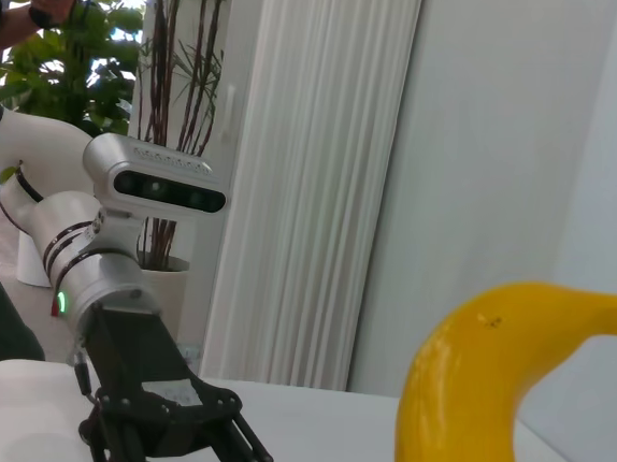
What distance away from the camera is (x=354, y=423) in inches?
26.70

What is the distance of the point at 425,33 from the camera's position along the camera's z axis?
1.680 metres

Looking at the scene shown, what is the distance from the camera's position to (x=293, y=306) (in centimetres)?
175.5

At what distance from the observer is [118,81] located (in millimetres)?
2800

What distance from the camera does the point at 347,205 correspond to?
5.632 feet

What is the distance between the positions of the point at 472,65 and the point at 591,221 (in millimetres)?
710

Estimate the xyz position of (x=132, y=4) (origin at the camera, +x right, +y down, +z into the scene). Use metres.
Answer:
(-0.705, -0.909, 2.635)

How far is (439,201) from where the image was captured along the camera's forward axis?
1.482 m

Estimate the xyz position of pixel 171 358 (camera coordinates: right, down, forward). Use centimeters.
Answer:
(-8.6, 8.0, 40.9)

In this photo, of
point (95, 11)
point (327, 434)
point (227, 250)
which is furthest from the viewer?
point (95, 11)

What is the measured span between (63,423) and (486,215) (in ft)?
2.960

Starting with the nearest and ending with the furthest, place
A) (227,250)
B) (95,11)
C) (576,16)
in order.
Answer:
(576,16)
(227,250)
(95,11)

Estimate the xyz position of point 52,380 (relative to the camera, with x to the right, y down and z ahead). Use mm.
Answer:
(-253, 148, 650)

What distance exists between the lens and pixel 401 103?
5.836 ft

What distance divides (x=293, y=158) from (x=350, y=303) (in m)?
0.447

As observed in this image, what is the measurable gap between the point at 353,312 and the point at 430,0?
85.4cm

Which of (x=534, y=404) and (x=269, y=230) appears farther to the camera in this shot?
(x=269, y=230)

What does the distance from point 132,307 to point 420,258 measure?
3.835 feet

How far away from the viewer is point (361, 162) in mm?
1697

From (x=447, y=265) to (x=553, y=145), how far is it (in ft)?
1.319

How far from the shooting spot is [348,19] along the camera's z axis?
5.250 feet

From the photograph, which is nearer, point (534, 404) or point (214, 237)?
point (534, 404)

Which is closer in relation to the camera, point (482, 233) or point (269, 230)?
point (482, 233)
